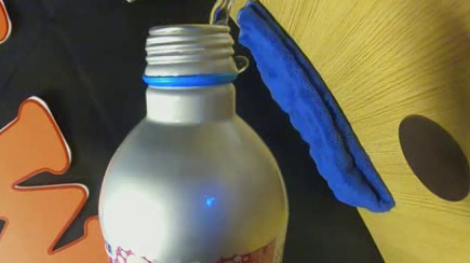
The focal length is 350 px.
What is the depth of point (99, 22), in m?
0.539
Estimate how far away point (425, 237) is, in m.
0.341
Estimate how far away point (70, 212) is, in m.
0.576
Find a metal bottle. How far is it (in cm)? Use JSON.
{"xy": [193, 194], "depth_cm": 9.0}
